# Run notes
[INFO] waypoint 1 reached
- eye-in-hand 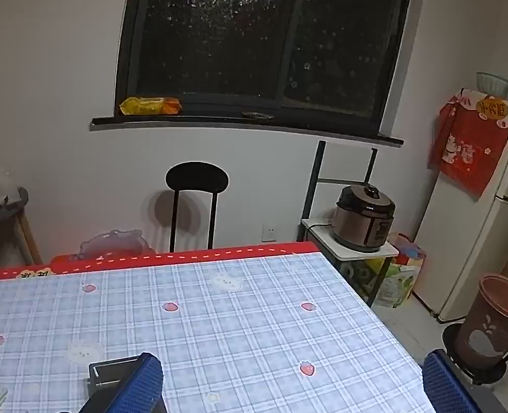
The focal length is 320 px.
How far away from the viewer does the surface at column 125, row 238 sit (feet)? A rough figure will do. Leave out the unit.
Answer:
5
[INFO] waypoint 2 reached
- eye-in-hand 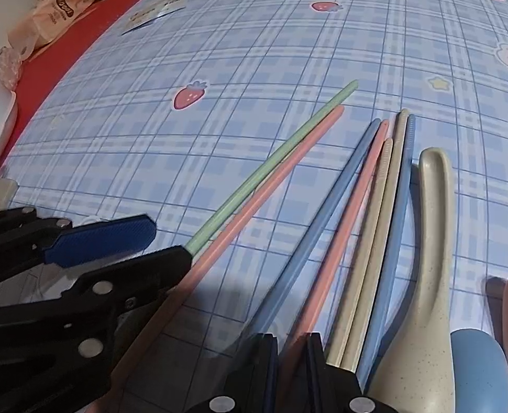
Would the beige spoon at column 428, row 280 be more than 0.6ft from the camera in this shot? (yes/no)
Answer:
No
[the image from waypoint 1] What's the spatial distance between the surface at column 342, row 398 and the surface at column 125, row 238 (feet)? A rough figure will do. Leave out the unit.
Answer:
4
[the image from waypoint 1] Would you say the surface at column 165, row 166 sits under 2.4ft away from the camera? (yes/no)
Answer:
No
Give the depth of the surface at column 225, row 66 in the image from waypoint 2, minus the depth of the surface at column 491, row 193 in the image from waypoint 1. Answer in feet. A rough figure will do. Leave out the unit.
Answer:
-4
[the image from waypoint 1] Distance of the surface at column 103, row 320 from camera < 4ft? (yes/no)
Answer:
Yes
